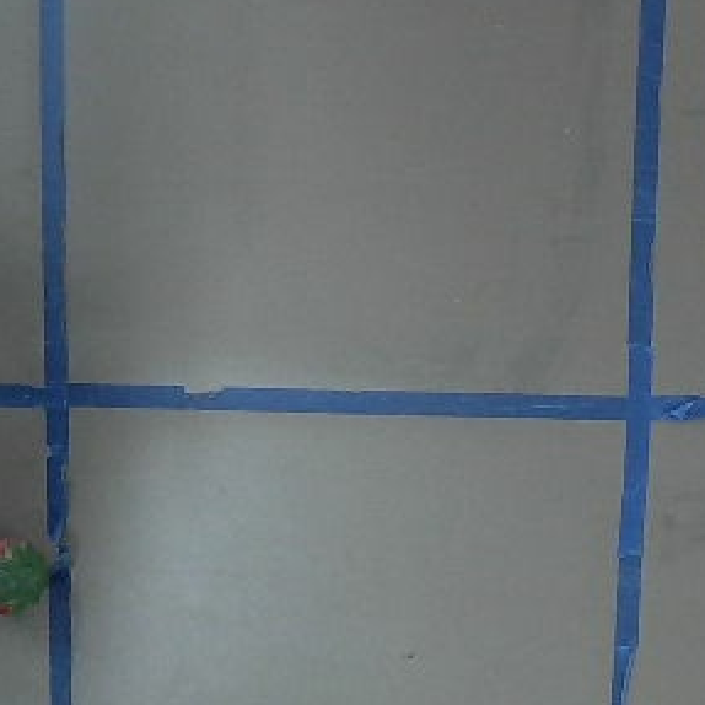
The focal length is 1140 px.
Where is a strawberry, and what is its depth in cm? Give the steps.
Position in the image: (8, 571)
Edges: (7, 539), (7, 612)
Size in the image = 612 − 539 = 73 px
Physical size ≈ 3.0 cm
Distance = focal length × physical size / size in the image = 1140 × 3.0 / 73 = 46.8 cm
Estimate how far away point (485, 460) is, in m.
0.474
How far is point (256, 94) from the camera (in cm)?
46.0
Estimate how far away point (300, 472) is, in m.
0.478
